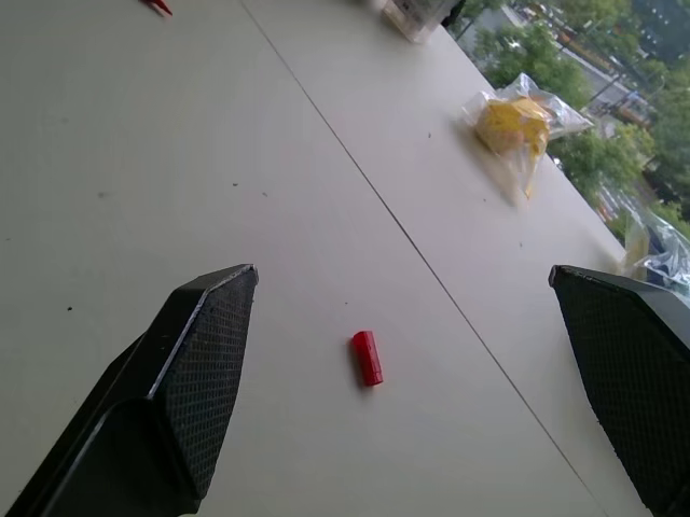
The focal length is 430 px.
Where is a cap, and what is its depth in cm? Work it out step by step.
Location: (368, 359)
Endpoints: (360, 331), (373, 385)
Size in the image = sqrt((373 - 360)^2 + (385 - 331)^2) = 56 px
Physical size ≈ 2.8 cm
Depth = focal length * physical size / size in the image = 430 * 2.8 / 56 = 21.5 cm
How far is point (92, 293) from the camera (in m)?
0.165
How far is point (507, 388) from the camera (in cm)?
27.2
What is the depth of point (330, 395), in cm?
20.1
